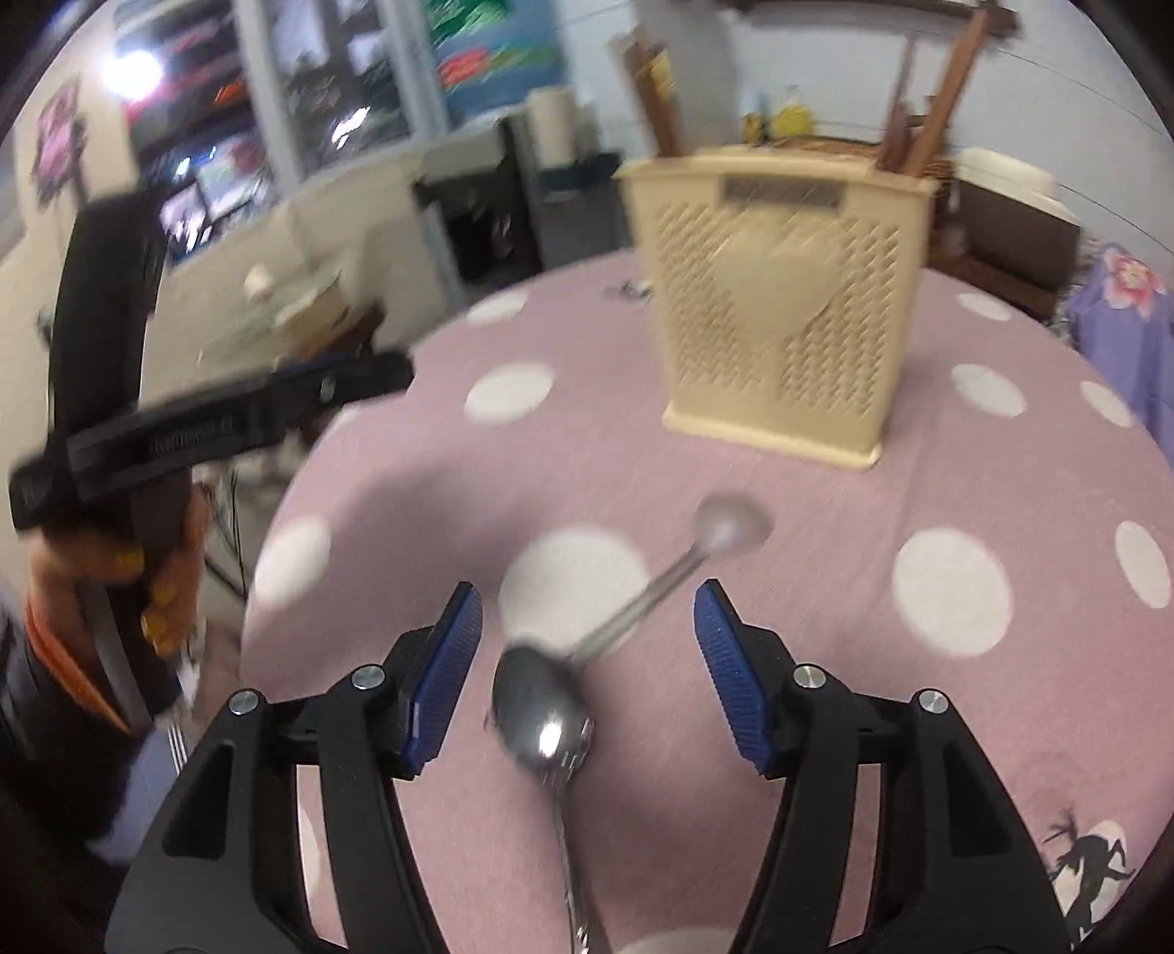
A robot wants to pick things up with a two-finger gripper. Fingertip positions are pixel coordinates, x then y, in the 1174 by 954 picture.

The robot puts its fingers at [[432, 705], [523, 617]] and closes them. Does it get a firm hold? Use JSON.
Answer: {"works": false, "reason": "misses"}

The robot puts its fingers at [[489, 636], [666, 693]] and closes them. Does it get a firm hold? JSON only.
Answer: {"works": false, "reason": "slips"}

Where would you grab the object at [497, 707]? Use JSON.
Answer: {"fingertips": [[489, 766], [616, 685]]}

